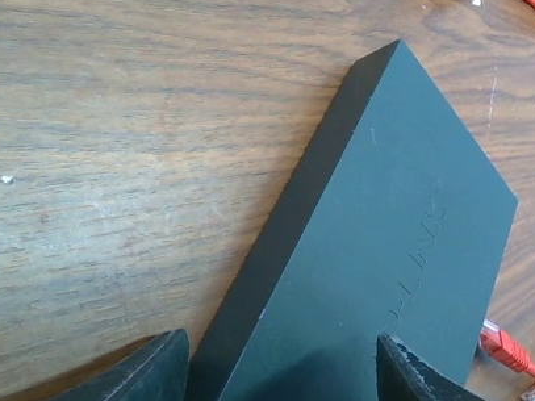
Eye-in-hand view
<question>From the wrist camera, does the black box @ (381, 270) show up left or right of the gripper?</question>
<answer>Right.</answer>
